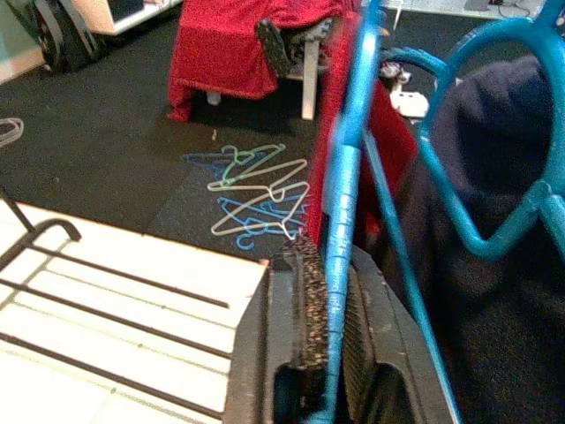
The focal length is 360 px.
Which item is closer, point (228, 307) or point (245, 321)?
point (245, 321)

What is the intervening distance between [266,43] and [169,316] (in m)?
0.830

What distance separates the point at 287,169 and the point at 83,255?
69.6 centimetres

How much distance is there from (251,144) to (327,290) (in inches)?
52.80

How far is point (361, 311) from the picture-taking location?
0.075m

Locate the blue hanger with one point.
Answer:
[340,202]

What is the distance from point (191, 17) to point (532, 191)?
136.8 cm

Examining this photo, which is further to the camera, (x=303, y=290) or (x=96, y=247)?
(x=96, y=247)

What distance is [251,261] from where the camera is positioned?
1.008 metres

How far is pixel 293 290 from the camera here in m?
0.075

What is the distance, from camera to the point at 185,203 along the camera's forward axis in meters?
1.161

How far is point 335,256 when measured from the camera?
0.078 meters

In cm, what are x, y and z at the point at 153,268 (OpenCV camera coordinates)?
(-36.0, 16.8, 99.8)

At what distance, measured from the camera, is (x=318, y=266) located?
0.259 ft

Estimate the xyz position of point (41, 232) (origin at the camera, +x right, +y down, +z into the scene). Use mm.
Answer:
(-633, 66, 941)

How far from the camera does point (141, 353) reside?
2.736 feet

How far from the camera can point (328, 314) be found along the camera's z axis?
0.072 m

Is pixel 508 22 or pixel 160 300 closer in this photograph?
pixel 508 22
